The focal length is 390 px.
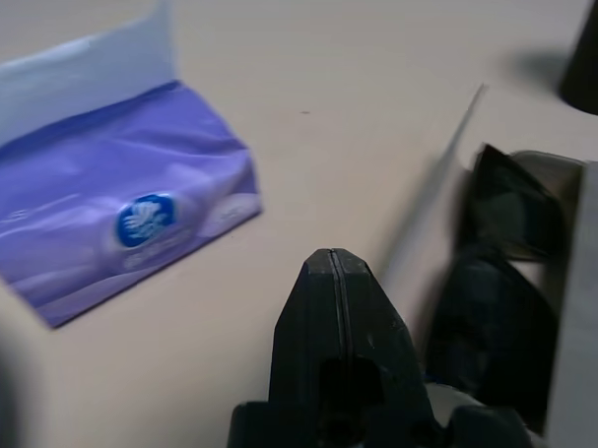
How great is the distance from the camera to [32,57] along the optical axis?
0.440ft

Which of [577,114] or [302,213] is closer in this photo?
[302,213]

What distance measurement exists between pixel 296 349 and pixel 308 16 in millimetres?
456

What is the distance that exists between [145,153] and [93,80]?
3.5cm

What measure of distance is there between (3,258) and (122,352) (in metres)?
0.059

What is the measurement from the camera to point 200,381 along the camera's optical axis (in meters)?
0.153

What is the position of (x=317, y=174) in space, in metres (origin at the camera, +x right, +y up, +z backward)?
(0.012, 0.030, -0.240)

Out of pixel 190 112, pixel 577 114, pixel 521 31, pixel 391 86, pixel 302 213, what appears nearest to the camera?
pixel 190 112

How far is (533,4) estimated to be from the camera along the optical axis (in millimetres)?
426

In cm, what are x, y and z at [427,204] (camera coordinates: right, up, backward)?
(7.1, 1.1, -21.5)

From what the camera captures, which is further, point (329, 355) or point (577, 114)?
point (577, 114)

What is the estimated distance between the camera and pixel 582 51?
25.6cm

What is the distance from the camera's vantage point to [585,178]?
0.182 m

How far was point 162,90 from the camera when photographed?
18.7cm

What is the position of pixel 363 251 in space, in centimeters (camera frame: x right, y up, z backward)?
(3.2, -1.4, -19.5)

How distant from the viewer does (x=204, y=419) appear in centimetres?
14.3

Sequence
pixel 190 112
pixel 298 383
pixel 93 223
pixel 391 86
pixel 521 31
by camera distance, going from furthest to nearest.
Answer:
pixel 521 31 > pixel 391 86 > pixel 190 112 > pixel 93 223 > pixel 298 383

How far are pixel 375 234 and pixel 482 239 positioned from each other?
0.052 m

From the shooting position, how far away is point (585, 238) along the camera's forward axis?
0.159 metres

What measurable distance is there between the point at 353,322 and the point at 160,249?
12.3cm

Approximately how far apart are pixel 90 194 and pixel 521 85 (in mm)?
312

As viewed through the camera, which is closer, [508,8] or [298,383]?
[298,383]

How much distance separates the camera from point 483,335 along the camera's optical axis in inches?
5.57
